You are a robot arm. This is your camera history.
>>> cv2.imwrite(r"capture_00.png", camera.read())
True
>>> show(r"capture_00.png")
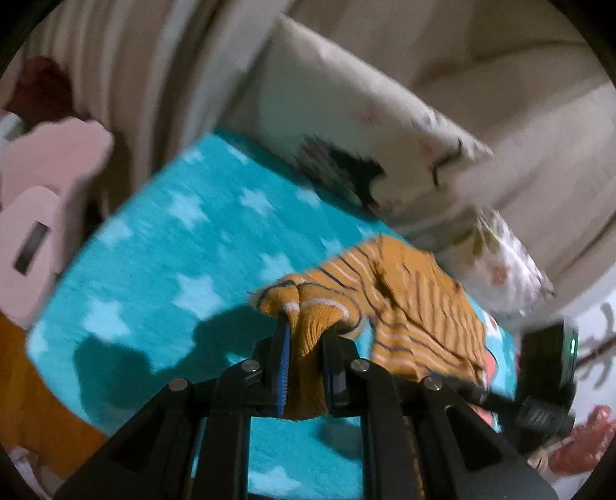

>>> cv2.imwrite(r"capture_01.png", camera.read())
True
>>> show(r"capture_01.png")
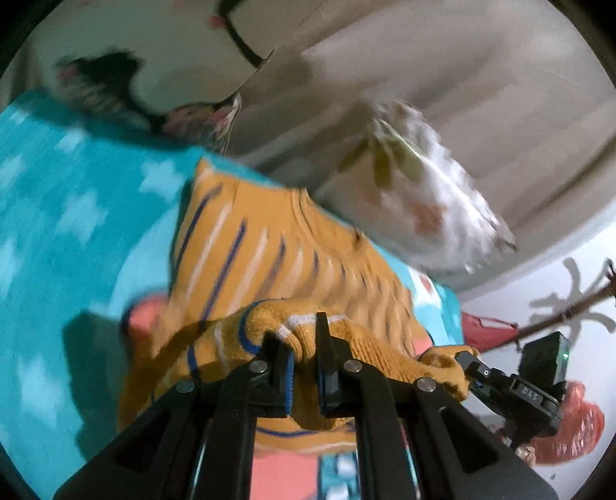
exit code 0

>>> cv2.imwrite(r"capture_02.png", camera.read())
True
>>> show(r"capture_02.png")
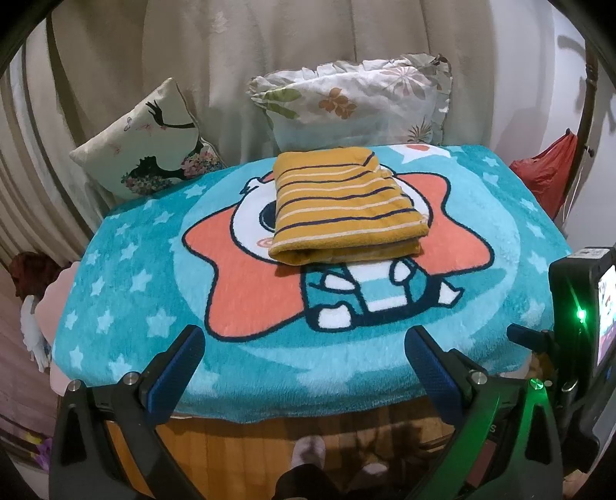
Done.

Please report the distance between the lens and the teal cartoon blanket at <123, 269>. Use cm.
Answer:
about 38.6 cm
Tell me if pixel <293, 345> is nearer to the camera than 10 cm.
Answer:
nope
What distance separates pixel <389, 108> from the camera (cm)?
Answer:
about 44.5 cm
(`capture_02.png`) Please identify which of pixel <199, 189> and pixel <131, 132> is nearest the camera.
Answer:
pixel <131, 132>
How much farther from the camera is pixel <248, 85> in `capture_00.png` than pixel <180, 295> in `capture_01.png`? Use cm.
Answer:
13.0 cm
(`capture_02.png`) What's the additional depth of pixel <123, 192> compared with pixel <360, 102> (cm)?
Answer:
about 7.7 cm
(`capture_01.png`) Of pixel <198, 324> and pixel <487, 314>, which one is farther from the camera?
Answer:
pixel <487, 314>
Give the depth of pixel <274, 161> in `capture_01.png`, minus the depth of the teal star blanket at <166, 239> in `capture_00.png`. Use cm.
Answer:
9.7 cm
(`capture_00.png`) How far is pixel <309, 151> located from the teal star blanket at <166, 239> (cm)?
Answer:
about 26.1 cm
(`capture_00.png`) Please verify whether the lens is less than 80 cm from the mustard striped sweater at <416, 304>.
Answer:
yep
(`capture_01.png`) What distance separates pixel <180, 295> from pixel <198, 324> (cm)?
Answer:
about 3.1 cm
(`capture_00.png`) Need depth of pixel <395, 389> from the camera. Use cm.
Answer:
about 6.5 cm
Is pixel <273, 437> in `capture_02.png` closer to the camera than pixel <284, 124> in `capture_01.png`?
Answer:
nope
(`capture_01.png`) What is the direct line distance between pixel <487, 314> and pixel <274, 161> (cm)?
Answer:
about 123.4 cm
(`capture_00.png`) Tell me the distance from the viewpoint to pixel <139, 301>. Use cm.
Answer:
about 20.3 cm
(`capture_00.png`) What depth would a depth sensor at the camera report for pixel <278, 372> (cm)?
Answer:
about 7.7 cm
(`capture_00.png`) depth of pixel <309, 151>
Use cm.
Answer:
about 36.9 cm
